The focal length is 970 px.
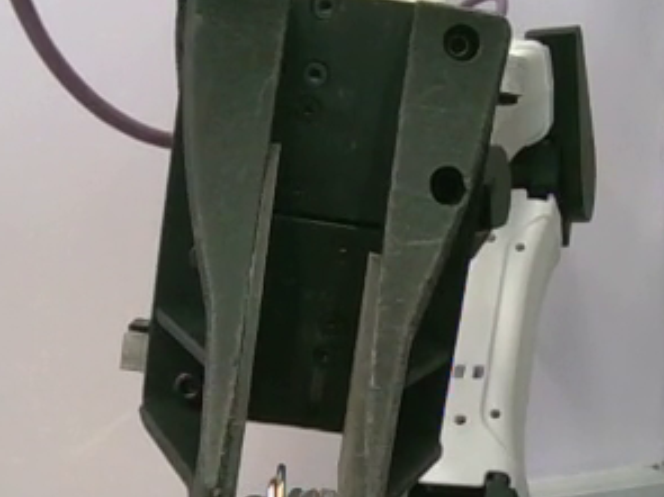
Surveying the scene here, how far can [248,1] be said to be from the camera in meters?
0.208

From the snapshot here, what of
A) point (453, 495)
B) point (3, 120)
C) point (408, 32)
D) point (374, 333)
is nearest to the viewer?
point (374, 333)

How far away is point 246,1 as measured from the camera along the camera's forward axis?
0.683 feet

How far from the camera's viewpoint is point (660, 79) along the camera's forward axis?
738 mm

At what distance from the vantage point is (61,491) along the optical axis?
0.776m

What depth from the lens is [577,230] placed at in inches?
29.86

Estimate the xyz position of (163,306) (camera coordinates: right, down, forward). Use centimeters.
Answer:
(-3.8, 1.4, 22.1)

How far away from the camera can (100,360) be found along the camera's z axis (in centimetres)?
75.5

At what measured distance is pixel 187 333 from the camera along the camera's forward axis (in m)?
0.217

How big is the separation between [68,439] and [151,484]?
0.076 meters

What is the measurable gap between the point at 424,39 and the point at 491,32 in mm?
15

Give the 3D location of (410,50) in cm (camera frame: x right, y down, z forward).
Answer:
(1.7, -4.1, 21.0)

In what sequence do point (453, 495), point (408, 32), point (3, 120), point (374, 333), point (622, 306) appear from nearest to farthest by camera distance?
point (374, 333), point (408, 32), point (453, 495), point (3, 120), point (622, 306)

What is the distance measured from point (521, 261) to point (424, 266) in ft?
1.176

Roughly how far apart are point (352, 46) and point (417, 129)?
2.7cm

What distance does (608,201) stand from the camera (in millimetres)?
755

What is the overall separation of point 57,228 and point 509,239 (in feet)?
1.177

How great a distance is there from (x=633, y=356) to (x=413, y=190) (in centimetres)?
63.5

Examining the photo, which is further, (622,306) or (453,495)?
(622,306)

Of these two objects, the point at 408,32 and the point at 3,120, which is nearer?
the point at 408,32

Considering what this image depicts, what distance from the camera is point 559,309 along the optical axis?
77.1 cm

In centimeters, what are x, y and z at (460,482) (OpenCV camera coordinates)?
(6.6, 12.0, 48.5)

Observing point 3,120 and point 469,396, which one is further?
point 3,120
